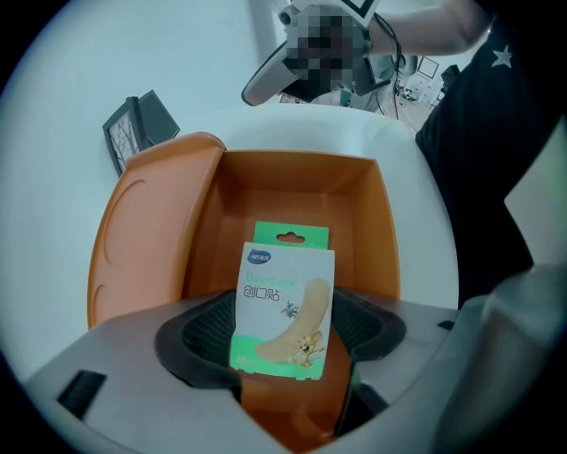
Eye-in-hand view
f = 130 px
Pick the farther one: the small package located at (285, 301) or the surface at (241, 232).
the surface at (241, 232)

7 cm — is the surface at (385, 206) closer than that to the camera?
no

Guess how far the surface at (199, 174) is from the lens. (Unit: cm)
10.1 cm

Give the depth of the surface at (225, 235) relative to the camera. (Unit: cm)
15.2 cm

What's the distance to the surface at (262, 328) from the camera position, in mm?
81 mm

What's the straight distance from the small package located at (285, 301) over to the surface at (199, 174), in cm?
12.5 cm

